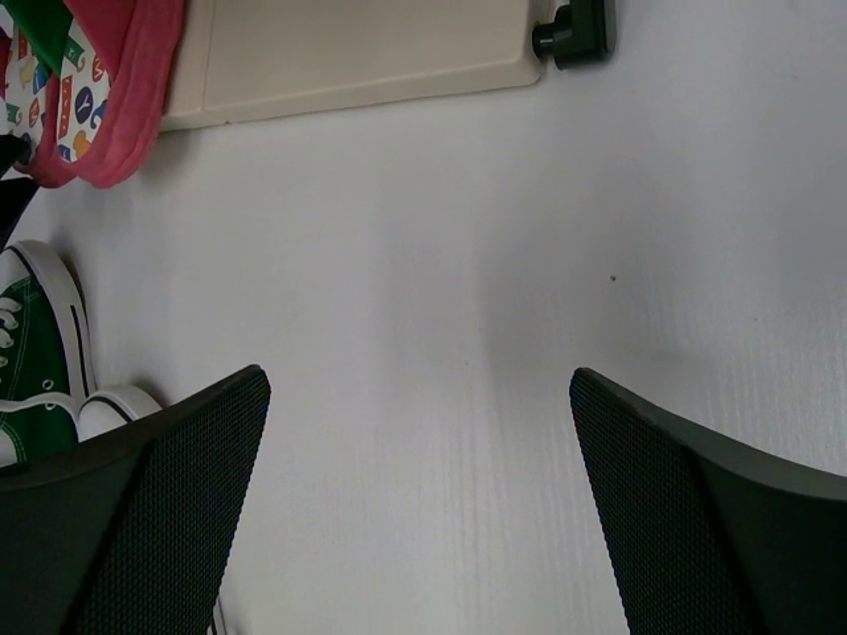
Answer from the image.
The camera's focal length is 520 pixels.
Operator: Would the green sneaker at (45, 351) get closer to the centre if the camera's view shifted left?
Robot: yes
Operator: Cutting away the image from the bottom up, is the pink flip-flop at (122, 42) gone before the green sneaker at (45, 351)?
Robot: no
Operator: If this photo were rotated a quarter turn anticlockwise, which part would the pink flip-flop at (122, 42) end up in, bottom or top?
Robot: bottom
